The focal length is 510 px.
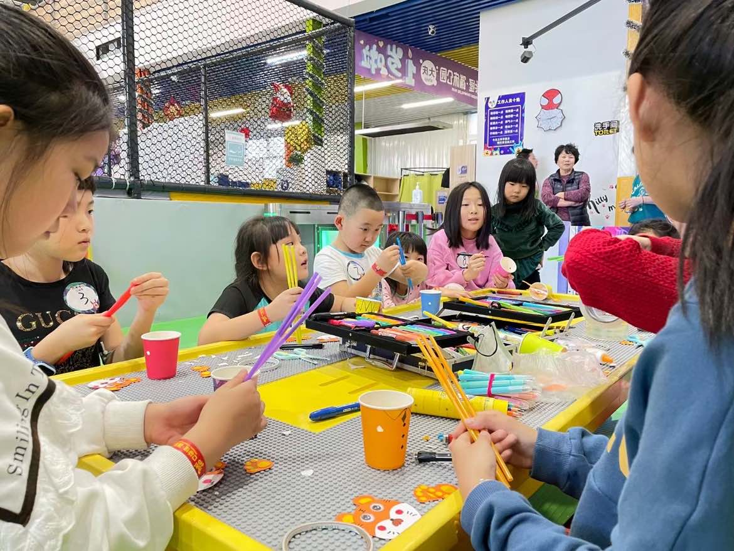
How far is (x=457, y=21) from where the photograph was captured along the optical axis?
523 cm

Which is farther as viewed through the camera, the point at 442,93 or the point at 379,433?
the point at 442,93

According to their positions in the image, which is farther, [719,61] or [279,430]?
[279,430]

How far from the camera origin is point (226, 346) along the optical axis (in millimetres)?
1250

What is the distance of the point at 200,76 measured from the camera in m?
2.78

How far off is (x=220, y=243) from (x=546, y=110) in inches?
129

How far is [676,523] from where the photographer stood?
37 cm

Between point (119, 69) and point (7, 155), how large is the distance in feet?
5.91

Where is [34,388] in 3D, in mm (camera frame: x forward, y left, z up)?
(581, 382, -129)

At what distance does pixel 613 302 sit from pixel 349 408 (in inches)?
19.0

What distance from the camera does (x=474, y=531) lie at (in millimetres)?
535

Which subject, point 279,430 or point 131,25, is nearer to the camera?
point 279,430

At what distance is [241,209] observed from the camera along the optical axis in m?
2.57

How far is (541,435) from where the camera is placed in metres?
0.74

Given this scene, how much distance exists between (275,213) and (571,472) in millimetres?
2131

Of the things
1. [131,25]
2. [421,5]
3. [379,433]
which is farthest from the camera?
[421,5]

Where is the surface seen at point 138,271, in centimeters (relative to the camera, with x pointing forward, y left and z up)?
(223, 100, 2)

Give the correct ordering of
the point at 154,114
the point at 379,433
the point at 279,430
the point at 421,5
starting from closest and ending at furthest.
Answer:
the point at 379,433 < the point at 279,430 < the point at 154,114 < the point at 421,5

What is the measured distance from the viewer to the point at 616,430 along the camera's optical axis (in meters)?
0.57

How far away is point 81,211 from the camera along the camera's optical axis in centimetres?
135

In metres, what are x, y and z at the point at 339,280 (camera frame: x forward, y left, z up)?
(2.12, 0.11, -0.02)

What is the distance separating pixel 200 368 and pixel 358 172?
9243 mm

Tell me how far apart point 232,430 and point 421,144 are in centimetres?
1010
